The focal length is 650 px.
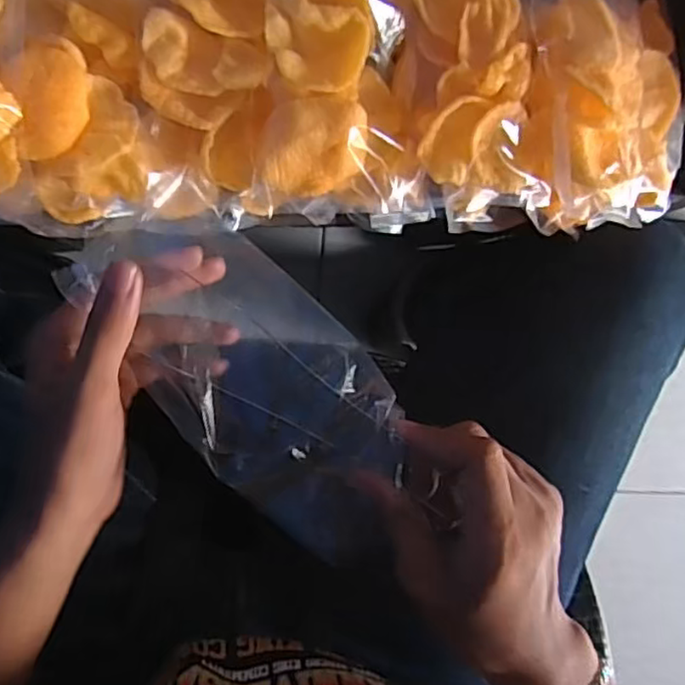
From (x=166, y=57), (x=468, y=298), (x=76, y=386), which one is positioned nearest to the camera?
(x=76, y=386)

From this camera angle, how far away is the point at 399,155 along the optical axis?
383mm

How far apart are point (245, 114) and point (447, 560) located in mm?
252

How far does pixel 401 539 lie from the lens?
316 mm

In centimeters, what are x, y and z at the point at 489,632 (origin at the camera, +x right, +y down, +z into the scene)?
(6.5, 13.0, 30.7)

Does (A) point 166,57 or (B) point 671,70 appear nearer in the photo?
(A) point 166,57

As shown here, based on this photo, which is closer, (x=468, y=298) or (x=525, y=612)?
(x=525, y=612)

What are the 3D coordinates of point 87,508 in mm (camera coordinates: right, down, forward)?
(-120, 77, 304)

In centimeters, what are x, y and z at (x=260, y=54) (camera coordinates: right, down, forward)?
(-4.5, -15.8, 34.7)

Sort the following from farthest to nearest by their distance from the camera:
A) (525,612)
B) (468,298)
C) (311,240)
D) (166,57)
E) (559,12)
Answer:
(311,240)
(468,298)
(559,12)
(166,57)
(525,612)

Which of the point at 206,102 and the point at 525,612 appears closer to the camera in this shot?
the point at 525,612

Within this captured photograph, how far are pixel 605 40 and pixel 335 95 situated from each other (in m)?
0.160

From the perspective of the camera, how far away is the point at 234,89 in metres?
0.348

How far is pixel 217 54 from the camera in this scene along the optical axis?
0.347m

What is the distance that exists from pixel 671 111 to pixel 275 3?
0.276m

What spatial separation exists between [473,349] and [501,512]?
1.368ft

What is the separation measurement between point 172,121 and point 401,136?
131mm

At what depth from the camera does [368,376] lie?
322 millimetres

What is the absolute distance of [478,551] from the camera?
0.291m

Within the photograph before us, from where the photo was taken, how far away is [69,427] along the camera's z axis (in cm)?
28.1

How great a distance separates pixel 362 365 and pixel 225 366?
8.7 centimetres

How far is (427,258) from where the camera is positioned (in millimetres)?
751

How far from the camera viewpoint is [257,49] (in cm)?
34.7
